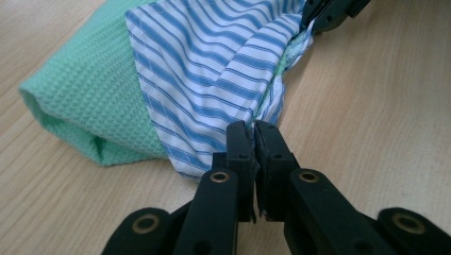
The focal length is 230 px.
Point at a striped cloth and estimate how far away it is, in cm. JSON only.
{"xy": [211, 45], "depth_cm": 13.3}
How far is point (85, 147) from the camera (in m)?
0.11
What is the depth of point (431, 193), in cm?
11.1
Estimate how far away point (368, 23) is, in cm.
16.2
